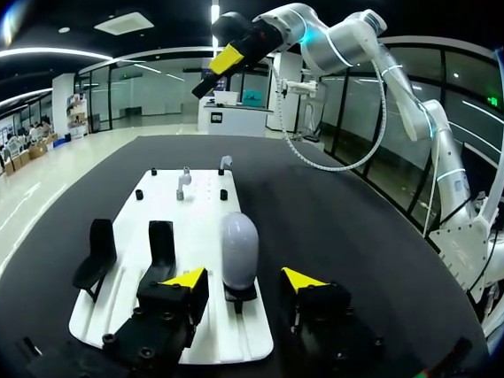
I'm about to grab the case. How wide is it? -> 2.0 cm
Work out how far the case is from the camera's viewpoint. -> 10.1 cm
